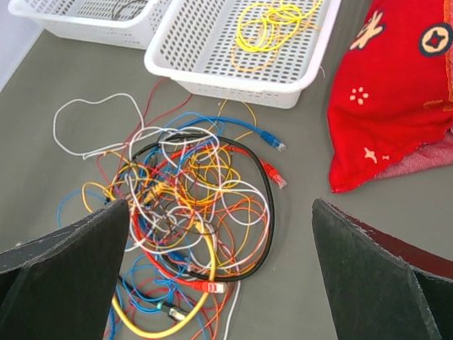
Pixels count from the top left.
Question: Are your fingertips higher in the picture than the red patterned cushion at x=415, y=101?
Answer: No.

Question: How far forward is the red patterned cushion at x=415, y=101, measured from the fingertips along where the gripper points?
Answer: The along-axis distance from the fingertips to the red patterned cushion at x=415, y=101 works out to 0.248 m.

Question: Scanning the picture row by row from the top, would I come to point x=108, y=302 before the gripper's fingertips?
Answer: No.

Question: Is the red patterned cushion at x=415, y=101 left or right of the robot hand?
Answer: For alignment with the red patterned cushion at x=415, y=101, the direction of travel is right.

